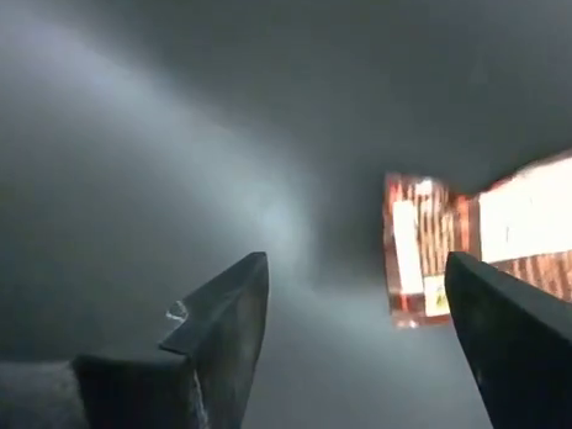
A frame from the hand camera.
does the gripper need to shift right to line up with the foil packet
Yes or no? Yes.
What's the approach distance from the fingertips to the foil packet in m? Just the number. 0.073
